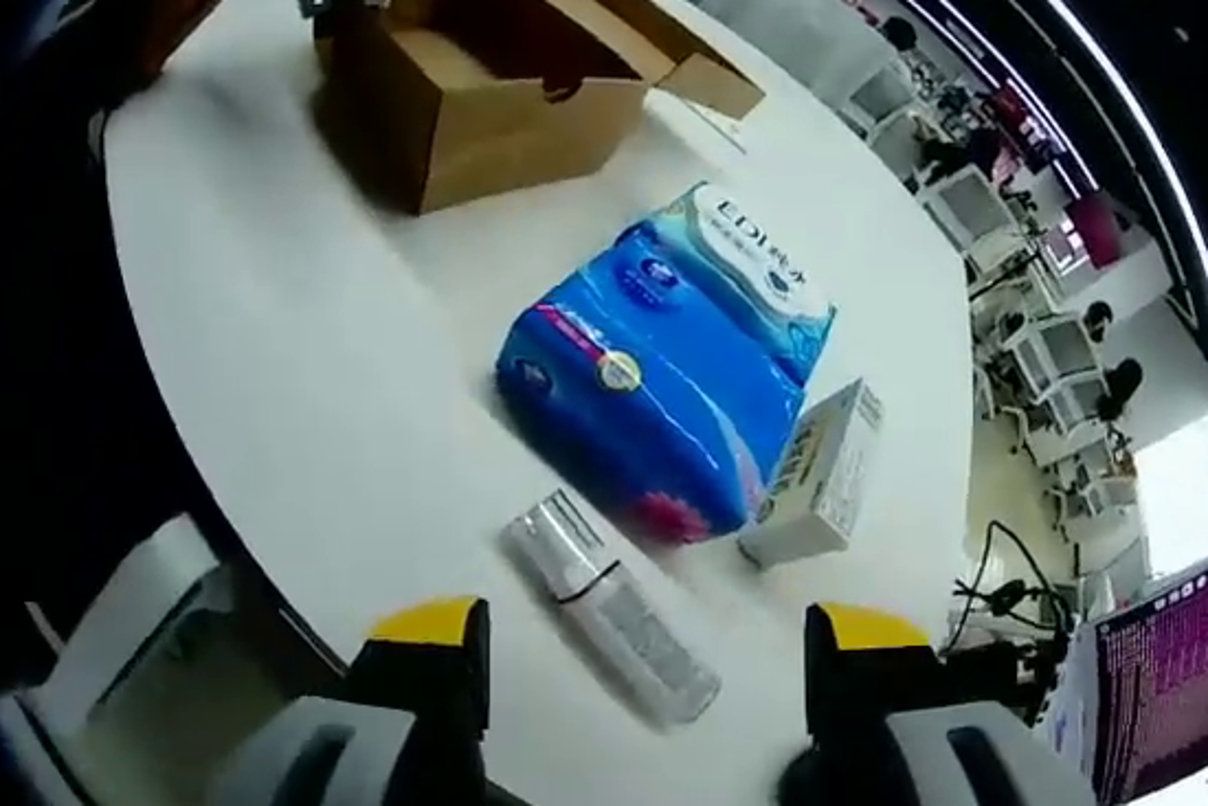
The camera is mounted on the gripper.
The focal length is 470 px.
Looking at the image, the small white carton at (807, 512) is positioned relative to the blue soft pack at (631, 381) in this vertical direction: down.
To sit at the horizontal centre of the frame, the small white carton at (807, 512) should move left.
